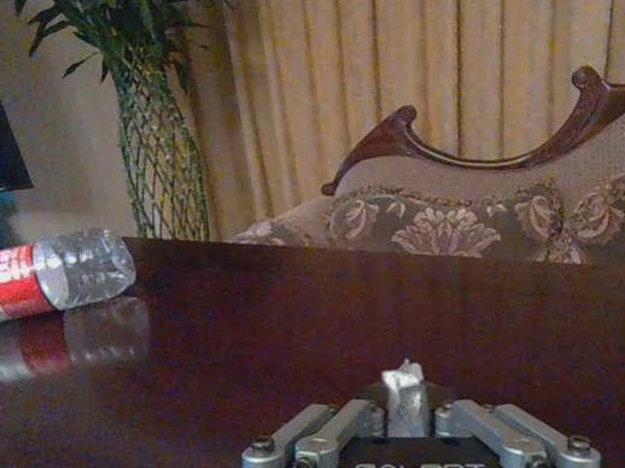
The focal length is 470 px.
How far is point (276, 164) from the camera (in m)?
2.434
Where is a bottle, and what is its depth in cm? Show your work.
Position in the image: (62, 276)
Edge pixels: (56, 235), (70, 308)
Size in pixels = √((70 - 56)² + (308 - 235)²) = 74 px
Physical size ≈ 6.3 cm
Depth = focal length · physical size / size in pixels = 470 · 6.3 / 74 = 40.0 cm
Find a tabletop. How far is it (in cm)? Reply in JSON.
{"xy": [241, 356], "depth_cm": 32.2}
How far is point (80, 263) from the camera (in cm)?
40.1
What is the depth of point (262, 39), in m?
2.204
